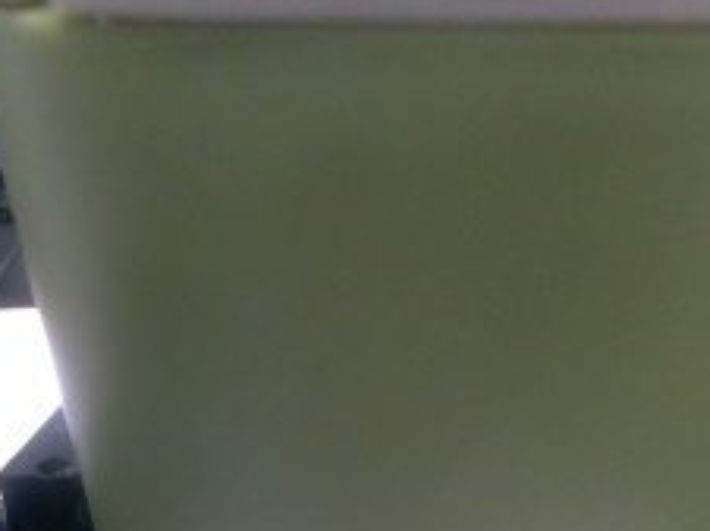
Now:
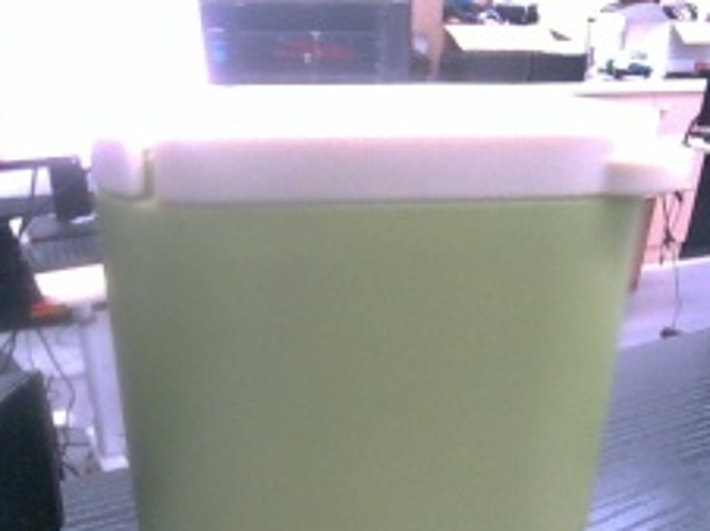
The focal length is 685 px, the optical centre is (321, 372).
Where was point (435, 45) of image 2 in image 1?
out of view
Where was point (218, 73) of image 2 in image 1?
out of view
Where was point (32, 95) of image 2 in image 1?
out of view
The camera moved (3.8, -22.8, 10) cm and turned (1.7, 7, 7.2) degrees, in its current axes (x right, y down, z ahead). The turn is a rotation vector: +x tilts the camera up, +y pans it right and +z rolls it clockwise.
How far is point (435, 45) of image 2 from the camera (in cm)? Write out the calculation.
In image 1: out of view, so can't triangulate
Depth by eye ≈ 268.6 cm
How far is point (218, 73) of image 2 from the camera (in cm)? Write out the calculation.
In image 1: out of view, so can't triangulate
Depth by eye ≈ 149.8 cm
